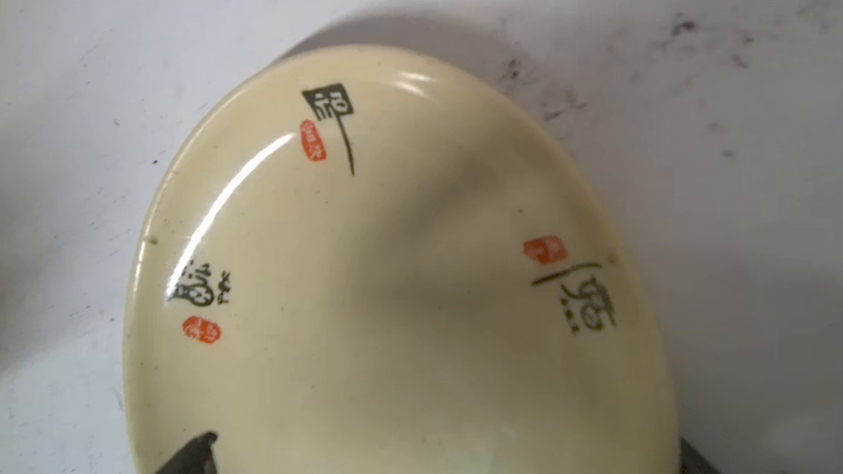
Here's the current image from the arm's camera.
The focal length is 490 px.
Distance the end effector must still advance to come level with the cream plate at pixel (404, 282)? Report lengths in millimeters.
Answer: About 32mm along the axis.
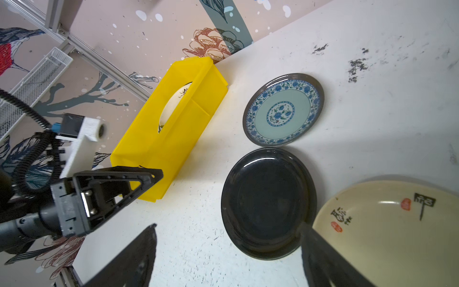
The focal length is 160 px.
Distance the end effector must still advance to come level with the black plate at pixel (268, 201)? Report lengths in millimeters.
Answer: About 121mm along the axis.
